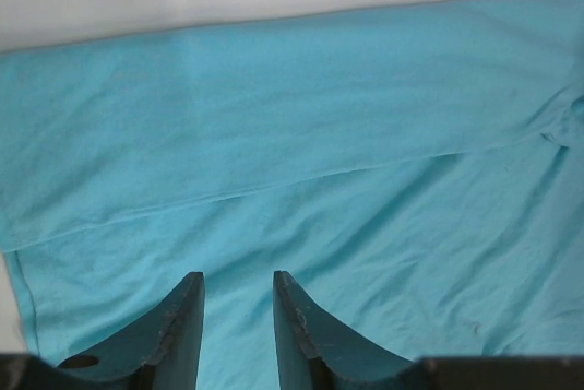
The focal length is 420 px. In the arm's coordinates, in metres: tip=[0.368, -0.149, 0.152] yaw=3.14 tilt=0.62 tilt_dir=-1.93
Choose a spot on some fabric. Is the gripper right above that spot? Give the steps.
Fabric: pixel (389, 156)
Spot straight below the gripper: (184, 194)
Offset right in the image ≈ 0.146 m
Offset up in the image ≈ 0.018 m
Image right, in the arm's axes = (cos(yaw), sin(yaw)) = (cos(3.14), sin(3.14)) = (-1.000, 0.002)
Image up, in the arm's axes = (-sin(yaw), cos(yaw)) = (-0.002, -1.000)
Move = offset right * image right + offset up * image up = 0.146 * (-1.000, 0.002) + 0.018 * (-0.002, -1.000) = (-0.146, -0.018) m
New position = tip + move = (0.368, -0.149) + (-0.146, -0.018) = (0.222, -0.167) m
Distance to move = sqrt((-0.146)^2 + (-0.018)^2) = 0.147 m
Lined up (within 0.02 m)? 0.147 >= 0.02, so no
